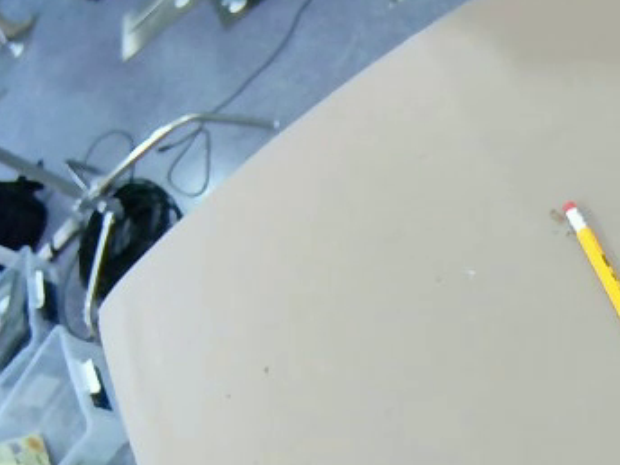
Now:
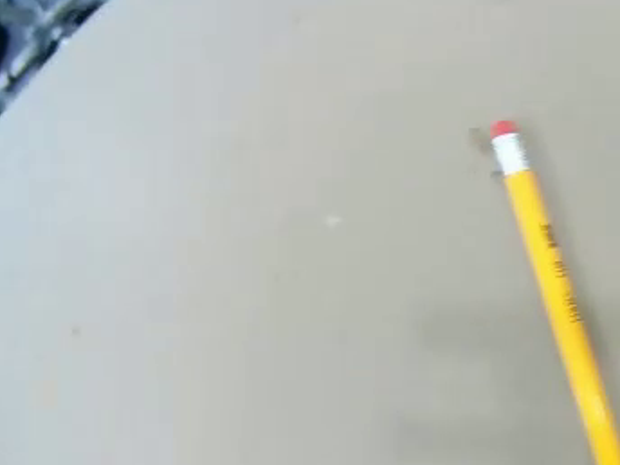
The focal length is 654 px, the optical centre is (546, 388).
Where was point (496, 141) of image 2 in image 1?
[567, 214]
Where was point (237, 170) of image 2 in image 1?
[398, 251]
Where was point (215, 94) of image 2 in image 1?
[374, 206]
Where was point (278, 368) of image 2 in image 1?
[441, 368]
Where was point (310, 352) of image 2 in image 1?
[464, 354]
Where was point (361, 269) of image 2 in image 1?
[493, 299]
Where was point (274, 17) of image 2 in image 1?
[410, 156]
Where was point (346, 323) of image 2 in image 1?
[487, 332]
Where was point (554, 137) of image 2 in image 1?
[600, 210]
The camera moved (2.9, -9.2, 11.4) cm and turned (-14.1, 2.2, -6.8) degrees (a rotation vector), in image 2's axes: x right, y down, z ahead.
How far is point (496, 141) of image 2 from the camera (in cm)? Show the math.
Same point in image 1: (567, 214)
Lens distortion: too large to triangulate
Estimated depth ≈ 18.0 cm
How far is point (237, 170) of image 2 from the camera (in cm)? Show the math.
Same point in image 1: (398, 251)
Lens distortion: too large to triangulate
Estimated depth ≈ 20.4 cm
